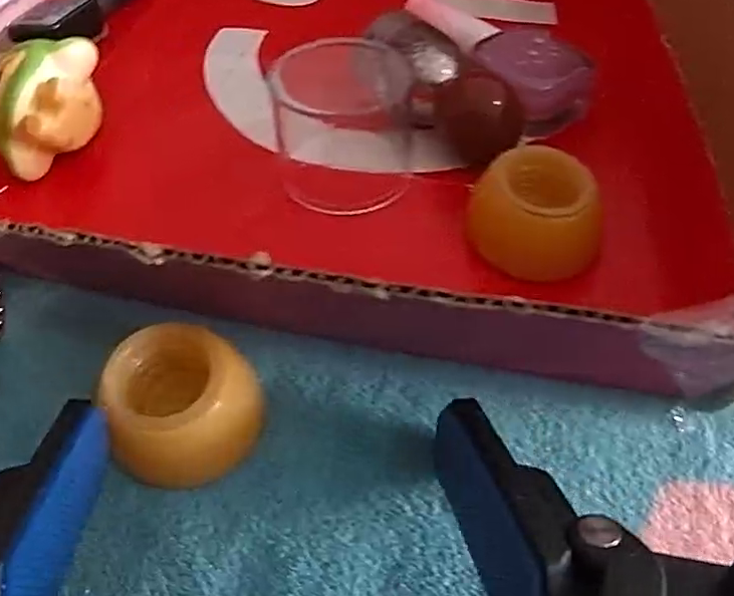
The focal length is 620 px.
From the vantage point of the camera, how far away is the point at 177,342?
0.13 m

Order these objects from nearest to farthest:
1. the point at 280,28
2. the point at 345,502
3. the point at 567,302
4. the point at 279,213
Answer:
the point at 345,502
the point at 567,302
the point at 279,213
the point at 280,28

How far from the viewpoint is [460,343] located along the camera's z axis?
12.4 cm

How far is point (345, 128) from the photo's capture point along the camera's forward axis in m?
0.16

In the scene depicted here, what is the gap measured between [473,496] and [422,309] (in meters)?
0.03

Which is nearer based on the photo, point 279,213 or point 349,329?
point 349,329

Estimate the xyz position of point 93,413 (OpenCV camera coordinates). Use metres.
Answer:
(-0.050, 0.023, 0.106)

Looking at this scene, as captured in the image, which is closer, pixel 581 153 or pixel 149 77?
pixel 581 153

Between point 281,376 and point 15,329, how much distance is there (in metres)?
0.07

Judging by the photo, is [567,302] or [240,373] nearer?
[240,373]

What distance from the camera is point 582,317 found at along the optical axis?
9.8 centimetres

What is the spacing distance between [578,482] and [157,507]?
0.09m

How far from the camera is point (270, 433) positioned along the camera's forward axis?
0.13m

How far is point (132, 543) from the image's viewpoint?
0.379 ft

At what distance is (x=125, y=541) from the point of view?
0.12 metres

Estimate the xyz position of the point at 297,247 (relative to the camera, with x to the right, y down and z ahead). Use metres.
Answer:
(-0.018, -0.013, 0.163)

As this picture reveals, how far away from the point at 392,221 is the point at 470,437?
0.08 metres

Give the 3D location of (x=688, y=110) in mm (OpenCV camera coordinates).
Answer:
(96, -52, 157)

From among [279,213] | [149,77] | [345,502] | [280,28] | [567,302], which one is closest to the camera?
[345,502]

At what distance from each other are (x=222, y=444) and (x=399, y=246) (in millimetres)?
71

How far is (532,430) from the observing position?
0.13 meters

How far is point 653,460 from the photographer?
0.13 m

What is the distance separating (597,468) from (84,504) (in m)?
0.10
